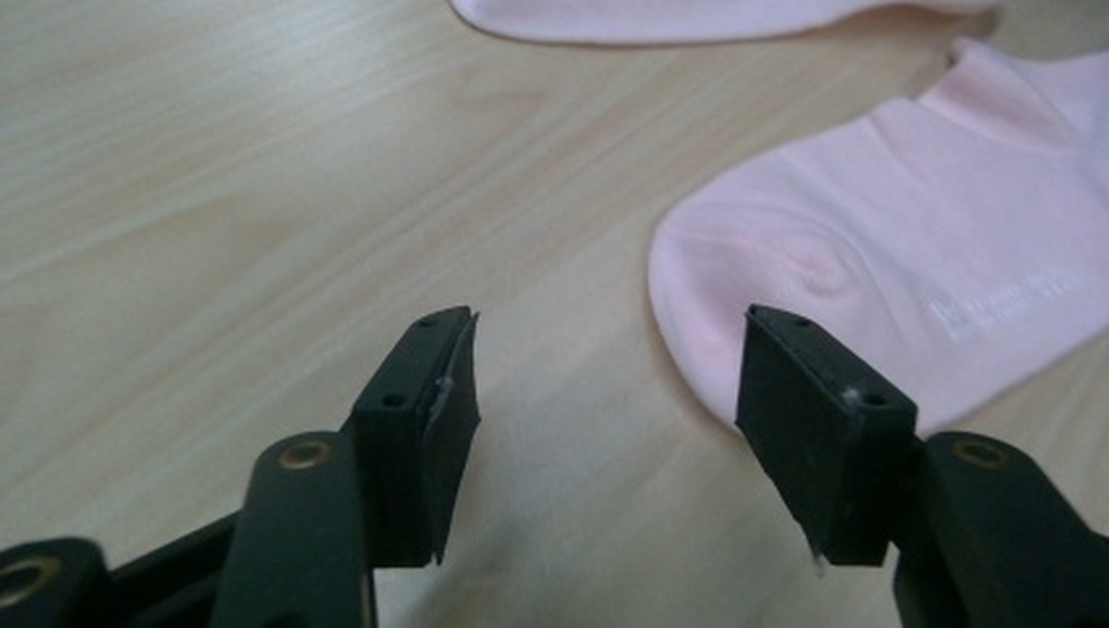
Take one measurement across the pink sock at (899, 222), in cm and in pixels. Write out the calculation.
Actual size ~ 8.5 cm
Endpoints: (847, 127), (995, 395)
Apparent size = sqrt((995 - 847)**2 + (395 - 127)**2) = 306 px
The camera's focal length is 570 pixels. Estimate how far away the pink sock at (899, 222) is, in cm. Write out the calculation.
Distance = focal length * actual size / apparent size = 570 * 8.5 / 306 = 15.8 cm
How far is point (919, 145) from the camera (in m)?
0.17
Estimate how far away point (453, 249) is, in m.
0.14
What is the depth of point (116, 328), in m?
0.13
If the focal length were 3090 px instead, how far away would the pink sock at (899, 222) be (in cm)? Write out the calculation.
Distance = focal length * actual size / apparent size = 3090 * 8.5 / 306 = 85.8 cm
